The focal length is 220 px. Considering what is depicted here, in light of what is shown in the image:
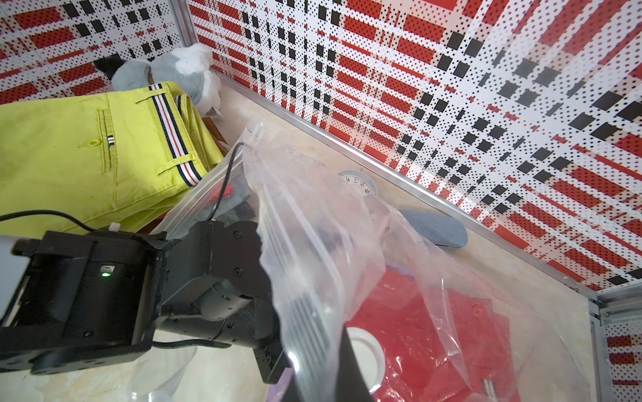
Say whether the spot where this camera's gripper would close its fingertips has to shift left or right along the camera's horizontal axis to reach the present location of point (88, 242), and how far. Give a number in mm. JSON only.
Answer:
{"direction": "left", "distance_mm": 169}

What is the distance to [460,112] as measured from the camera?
42.7 centimetres

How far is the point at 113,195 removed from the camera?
0.298 metres

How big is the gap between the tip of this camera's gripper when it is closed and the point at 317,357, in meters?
0.027

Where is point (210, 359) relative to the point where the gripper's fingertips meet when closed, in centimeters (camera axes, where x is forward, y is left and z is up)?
(22.9, 16.0, -16.6)

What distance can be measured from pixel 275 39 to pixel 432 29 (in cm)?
36.0

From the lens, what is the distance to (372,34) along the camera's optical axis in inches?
16.78

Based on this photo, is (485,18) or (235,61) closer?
(485,18)

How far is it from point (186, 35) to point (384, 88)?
0.631 metres

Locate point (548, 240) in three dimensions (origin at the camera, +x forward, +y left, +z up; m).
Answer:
(0.469, -0.479, -0.081)

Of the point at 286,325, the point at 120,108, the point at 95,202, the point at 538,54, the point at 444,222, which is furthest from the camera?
the point at 444,222

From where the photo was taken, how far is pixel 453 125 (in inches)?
17.62

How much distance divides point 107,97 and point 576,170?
31.47 inches

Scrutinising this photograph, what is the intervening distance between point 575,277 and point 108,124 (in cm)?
93.0

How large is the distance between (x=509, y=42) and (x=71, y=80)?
0.896 m

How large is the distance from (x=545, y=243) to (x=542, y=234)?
2.2 centimetres

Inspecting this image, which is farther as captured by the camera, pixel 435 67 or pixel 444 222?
pixel 444 222

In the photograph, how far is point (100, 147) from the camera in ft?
1.087

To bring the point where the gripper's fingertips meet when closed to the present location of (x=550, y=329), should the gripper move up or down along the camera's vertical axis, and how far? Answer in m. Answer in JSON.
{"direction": "down", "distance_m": 0.176}

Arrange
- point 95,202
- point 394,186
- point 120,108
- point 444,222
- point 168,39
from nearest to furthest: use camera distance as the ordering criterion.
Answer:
point 95,202 < point 120,108 < point 444,222 < point 394,186 < point 168,39

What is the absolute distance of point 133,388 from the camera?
0.973 ft

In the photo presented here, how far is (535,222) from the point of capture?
0.466m

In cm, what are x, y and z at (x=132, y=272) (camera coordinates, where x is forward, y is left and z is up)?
(17.5, 14.7, -5.4)

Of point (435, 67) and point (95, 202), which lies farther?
point (435, 67)

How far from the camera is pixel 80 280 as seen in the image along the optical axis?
149 mm

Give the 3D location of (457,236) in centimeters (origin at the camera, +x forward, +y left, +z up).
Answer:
(49.6, -30.4, -7.8)

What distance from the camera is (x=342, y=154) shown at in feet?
1.993
